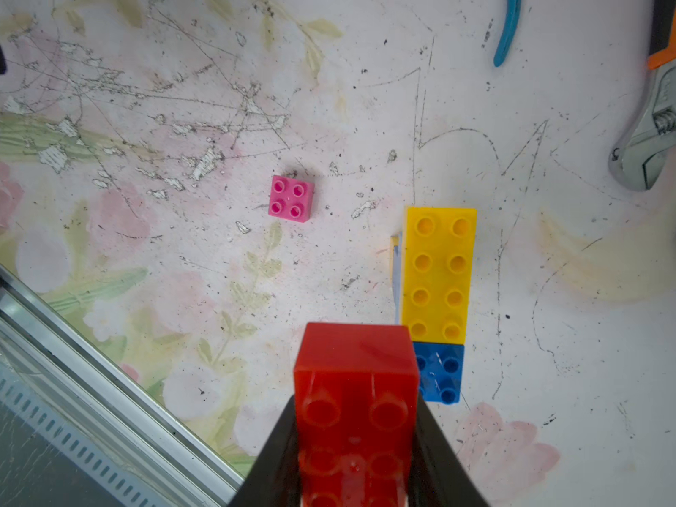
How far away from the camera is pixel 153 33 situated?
9.48 inches

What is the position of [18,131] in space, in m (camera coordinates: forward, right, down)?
(0.273, -0.296, -0.106)

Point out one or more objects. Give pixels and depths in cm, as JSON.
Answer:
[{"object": "orange-handled wrench", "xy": [658, 110], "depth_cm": 19.7}, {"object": "loose pink brick", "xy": [290, 199], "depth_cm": 23.5}, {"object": "red brick", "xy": [356, 368], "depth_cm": 7.2}]

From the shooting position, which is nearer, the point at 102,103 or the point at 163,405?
the point at 102,103

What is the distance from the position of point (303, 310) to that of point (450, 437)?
189 mm

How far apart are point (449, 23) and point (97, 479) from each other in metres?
0.56

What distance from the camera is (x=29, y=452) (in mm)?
344

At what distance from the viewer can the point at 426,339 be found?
140 mm

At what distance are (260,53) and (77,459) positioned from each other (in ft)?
1.47

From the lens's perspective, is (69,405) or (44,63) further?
(69,405)

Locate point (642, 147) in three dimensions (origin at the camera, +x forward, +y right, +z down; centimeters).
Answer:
(20.1, 22.9, -7.4)

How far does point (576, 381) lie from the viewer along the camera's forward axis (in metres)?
0.26

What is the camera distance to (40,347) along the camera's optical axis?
32.0cm

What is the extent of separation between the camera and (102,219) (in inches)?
11.06

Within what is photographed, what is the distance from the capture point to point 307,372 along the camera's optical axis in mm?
73

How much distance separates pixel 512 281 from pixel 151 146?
34.1 cm

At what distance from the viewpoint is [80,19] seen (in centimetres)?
24.6
